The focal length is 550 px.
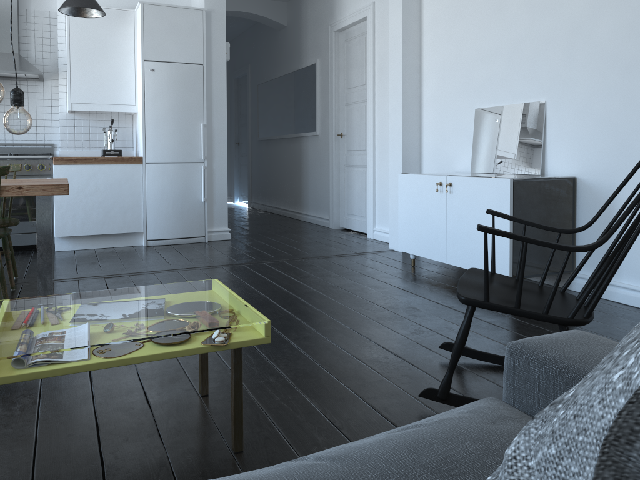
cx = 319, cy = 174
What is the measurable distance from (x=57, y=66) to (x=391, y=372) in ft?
16.6

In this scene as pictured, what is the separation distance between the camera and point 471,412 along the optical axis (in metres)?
1.05

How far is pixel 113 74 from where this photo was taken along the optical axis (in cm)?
551

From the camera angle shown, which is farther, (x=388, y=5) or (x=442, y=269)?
(x=388, y=5)

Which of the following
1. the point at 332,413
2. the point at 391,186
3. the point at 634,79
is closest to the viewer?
the point at 332,413

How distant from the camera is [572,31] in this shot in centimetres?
351

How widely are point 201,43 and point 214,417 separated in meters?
4.38

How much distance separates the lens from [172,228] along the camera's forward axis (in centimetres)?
546

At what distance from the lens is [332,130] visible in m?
6.60

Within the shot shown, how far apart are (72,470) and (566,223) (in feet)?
29.6

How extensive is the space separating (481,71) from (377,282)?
184 centimetres

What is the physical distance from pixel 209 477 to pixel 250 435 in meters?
0.24

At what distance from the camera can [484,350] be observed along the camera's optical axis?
2.45m

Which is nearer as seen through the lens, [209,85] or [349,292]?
[349,292]

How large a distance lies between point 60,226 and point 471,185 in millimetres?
3705

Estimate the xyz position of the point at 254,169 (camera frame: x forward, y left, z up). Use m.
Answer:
(9.41, 1.13, 0.08)

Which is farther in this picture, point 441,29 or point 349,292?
point 441,29

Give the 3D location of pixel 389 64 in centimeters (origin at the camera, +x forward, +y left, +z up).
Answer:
(511, -64, 102)

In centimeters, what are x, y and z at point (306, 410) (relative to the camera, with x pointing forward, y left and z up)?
(187, 5, -80)

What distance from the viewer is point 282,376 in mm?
2165

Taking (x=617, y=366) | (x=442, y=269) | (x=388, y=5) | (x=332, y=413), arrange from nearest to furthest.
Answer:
(x=617, y=366), (x=332, y=413), (x=442, y=269), (x=388, y=5)

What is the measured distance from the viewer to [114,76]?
5517 mm

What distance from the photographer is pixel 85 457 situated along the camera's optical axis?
1587mm
